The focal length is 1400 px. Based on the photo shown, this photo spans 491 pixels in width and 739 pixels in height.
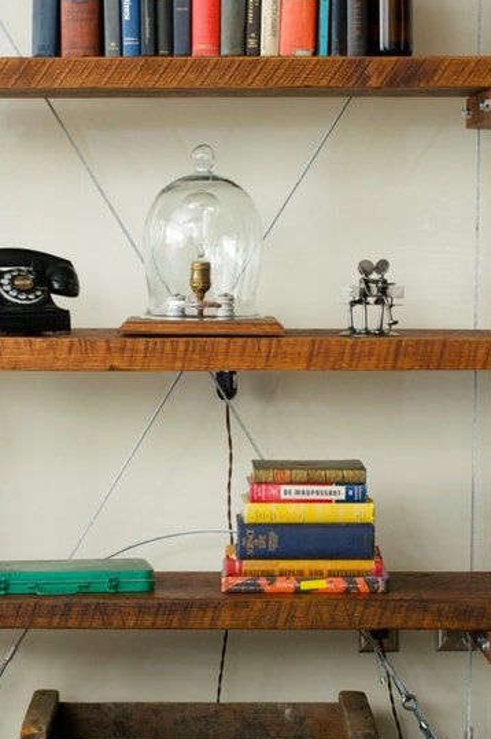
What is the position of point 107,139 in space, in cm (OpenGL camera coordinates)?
(-24, 39, -239)

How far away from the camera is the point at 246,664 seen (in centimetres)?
245

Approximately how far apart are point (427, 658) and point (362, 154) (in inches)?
34.7

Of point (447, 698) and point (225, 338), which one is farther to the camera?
point (447, 698)

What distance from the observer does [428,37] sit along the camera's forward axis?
2383mm

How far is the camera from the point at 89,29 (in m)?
2.13

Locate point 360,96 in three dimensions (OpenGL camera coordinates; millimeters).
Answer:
(194, 462, -2381)

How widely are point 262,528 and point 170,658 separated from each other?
428 millimetres

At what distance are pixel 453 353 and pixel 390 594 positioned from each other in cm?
39

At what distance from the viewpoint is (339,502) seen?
2.16 m

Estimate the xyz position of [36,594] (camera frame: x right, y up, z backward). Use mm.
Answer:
(-321, -344, -2149)

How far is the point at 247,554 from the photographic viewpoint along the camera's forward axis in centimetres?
215

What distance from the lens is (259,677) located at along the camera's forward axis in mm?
2459

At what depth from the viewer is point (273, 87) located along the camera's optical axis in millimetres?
2099

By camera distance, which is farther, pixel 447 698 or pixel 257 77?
pixel 447 698

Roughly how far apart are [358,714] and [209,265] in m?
0.76

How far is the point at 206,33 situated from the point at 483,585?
97 centimetres

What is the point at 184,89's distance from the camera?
2.11 metres

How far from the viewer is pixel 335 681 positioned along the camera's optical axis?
2.46m

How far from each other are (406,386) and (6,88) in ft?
2.80
